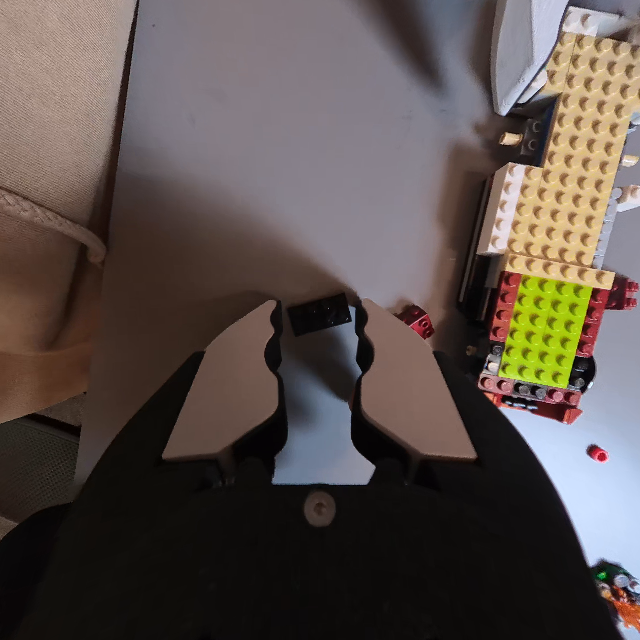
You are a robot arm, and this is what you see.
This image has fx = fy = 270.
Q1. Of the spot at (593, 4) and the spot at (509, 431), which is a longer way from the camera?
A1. spot at (593, 4)

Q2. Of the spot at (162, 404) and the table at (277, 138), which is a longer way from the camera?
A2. table at (277, 138)

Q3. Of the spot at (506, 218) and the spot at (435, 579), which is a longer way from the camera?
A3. spot at (506, 218)

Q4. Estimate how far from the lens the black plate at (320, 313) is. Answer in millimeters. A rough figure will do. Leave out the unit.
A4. 144

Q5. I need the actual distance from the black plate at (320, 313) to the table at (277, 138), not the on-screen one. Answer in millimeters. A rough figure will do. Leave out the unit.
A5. 94

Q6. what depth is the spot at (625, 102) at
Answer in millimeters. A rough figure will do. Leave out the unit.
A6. 119

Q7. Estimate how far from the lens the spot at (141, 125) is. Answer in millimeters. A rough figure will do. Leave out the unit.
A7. 140

